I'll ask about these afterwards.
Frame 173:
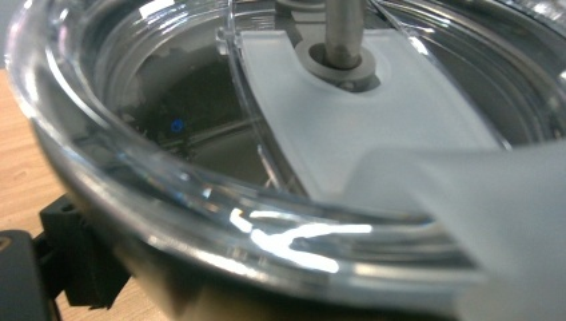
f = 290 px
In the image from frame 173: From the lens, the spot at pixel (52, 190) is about 9.0 in away.
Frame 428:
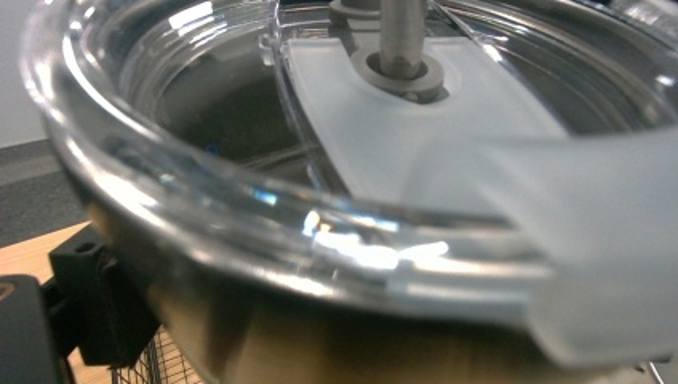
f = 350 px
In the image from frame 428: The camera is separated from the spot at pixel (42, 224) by 46.9 in.
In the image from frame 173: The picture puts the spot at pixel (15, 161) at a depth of 9.7 in.
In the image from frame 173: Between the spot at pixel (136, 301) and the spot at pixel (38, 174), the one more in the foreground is the spot at pixel (136, 301).
